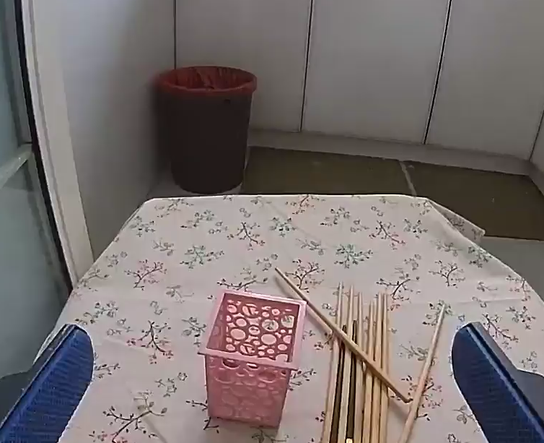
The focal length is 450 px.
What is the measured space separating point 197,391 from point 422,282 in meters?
0.32

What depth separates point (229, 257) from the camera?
584mm

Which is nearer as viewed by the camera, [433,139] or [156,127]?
[156,127]

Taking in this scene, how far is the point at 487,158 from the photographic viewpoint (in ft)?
4.49

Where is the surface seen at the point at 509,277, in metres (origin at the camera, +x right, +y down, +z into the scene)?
(0.339, 0.082, 0.571)

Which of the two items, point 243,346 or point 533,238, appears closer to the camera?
point 243,346

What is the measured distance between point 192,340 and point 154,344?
1.61 inches

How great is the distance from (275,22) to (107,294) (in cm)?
96.6

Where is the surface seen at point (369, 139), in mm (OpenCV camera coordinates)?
(312, -261, 1381)

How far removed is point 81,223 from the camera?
0.57 meters

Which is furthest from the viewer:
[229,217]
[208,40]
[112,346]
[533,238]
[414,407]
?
[208,40]

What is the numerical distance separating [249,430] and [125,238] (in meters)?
0.33

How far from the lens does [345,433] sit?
37.4 centimetres

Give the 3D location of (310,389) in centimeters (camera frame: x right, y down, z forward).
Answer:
(3.8, 16.7, 42.3)

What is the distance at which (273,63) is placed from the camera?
1259 mm

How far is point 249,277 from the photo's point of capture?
0.56m

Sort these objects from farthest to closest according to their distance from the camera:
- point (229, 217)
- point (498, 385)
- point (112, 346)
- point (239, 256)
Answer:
1. point (229, 217)
2. point (239, 256)
3. point (112, 346)
4. point (498, 385)

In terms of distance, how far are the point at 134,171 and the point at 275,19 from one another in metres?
0.58

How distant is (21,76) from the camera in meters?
0.38

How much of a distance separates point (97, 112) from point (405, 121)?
0.92 m

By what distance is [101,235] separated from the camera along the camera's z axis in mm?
907

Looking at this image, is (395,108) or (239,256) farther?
(395,108)

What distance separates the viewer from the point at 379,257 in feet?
1.97
